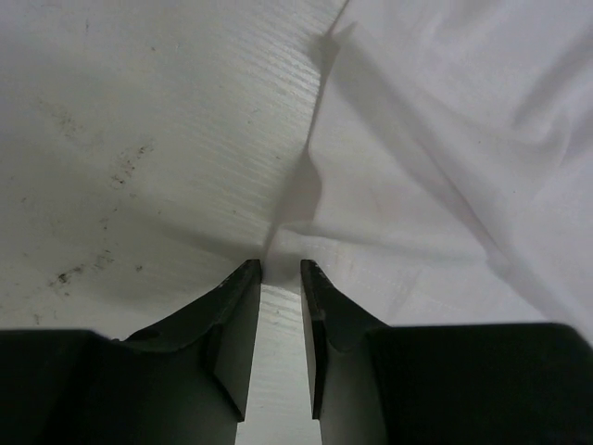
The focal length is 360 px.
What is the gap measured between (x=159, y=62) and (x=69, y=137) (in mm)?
39

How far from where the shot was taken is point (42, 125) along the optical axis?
11.5 centimetres

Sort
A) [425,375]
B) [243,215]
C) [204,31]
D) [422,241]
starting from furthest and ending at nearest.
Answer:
[422,241]
[243,215]
[204,31]
[425,375]

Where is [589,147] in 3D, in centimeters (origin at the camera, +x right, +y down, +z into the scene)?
(15.3, -4.1, 18.2)

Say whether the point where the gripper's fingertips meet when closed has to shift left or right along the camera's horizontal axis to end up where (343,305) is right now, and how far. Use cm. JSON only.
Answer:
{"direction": "right", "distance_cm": 1.8}

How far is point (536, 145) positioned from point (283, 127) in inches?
4.82

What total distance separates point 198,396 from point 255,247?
89 millimetres

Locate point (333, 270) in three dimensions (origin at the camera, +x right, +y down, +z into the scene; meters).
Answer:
(0.019, 0.019, 0.162)

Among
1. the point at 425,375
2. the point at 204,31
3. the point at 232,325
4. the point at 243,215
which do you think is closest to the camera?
the point at 425,375

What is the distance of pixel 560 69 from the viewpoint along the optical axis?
6.36 inches

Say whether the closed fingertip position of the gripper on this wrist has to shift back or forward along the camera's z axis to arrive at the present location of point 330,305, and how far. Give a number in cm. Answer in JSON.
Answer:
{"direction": "back", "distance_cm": 5.7}

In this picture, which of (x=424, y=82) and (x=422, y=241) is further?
(x=422, y=241)

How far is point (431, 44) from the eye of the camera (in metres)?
0.141

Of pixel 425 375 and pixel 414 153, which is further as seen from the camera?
pixel 414 153

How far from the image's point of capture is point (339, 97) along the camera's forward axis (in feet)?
0.454

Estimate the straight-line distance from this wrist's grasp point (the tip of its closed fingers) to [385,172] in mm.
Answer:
61

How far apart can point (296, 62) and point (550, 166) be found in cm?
12.3

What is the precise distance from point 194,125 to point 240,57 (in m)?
0.028

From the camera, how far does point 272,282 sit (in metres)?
0.157

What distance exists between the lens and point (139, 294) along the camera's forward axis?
0.469 feet

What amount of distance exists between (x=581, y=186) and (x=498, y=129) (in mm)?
68

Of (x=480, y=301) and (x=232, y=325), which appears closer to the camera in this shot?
(x=232, y=325)

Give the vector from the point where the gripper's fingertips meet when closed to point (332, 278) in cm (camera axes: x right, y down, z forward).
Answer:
(2.4, 0.6, 1.4)

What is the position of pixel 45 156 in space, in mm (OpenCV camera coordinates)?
(-81, -24, 118)

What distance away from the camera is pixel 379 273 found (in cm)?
17.0

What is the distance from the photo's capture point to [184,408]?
0.060 metres

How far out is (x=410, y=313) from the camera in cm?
18.4
